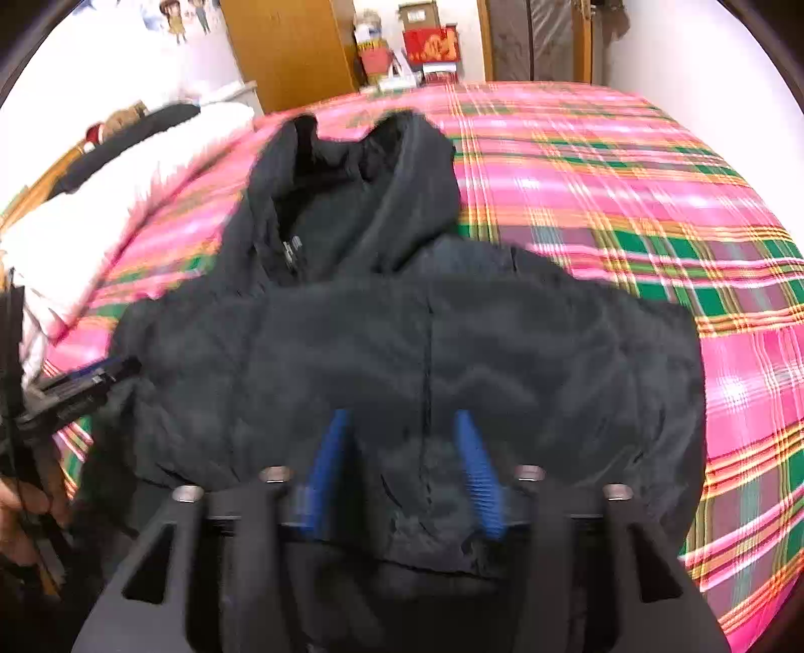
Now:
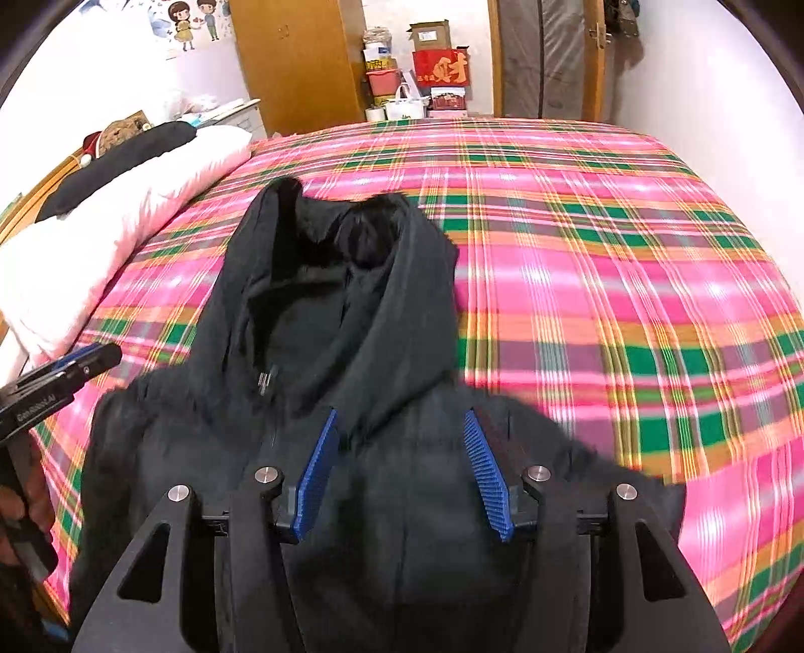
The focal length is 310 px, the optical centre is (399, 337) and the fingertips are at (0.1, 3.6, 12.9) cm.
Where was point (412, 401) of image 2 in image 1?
[425, 244]
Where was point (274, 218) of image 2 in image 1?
[294, 143]
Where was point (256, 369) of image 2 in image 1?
[282, 244]
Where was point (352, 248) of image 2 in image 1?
[362, 168]
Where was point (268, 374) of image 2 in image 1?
[292, 245]
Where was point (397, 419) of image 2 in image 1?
[411, 261]
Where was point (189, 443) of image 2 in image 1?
[211, 313]
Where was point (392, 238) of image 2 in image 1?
[397, 139]
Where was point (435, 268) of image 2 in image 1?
[437, 146]
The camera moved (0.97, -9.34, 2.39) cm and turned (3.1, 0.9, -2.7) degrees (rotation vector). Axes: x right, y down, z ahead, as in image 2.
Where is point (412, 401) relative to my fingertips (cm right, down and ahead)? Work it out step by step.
In image 1: (425, 244)
Lens distortion: small
Corrected for the turn = (425, 244) rotated by (-3.1, -0.9, 2.7) degrees = (424, 263)
Disparity in y = 263 - 401 = -138 px
Pixels from centre = 263 - 337 = -74 px
Depth = (focal length * move down - pixels from centre * move ahead) / disparity = (310 * (-9.34) - (-74) * 2.39) / (-138) = (-2895.4 - (-176.86)) / (-138) = -2718.54 / (-138) = 19.7 cm
Right of the camera = (x - centre x) * depth / focal length = (412 - 399) * 19.7 / 310 = 0.8 cm
Down from the camera = (y - centre y) * depth / focal length = (401 - 337) * 19.7 / 310 = 4.1 cm
Offset = (right, down, depth) - fingertips = (0.8, 4.1, 19.7) - (0.1, 3.6, 12.9) = (0.7, 0.5, 6.8) cm
Between the fingers? no
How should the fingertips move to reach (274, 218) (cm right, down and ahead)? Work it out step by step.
In image 1: (294, 143)
Lens distortion: too large to triangulate
Depth by eye: about 27.2 cm
Right of the camera: about -12.3 cm
Down from the camera: about -11.7 cm
Offset = (right, down, depth) - fingertips = (-12.3, -11.7, 27.2) - (0.1, 3.6, 12.9) = (-12.4, -15.3, 14.3) cm
Between the fingers? no
